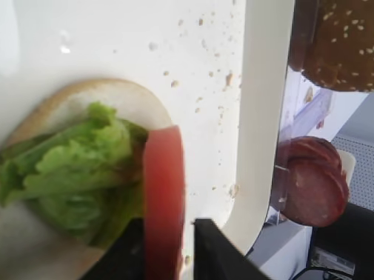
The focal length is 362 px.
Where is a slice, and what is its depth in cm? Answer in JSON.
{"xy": [161, 229], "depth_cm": 10.2}
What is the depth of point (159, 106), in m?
0.146
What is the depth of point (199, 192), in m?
0.227
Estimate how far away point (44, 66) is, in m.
0.113
